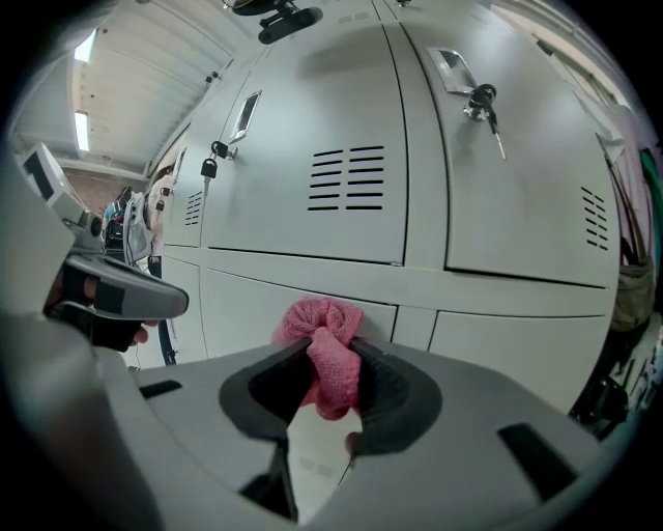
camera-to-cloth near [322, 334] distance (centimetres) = 10.0
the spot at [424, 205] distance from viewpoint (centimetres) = 10.4
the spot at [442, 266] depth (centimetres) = 10.1
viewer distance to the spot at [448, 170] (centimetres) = 9.5
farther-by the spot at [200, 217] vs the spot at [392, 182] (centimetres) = 10.2
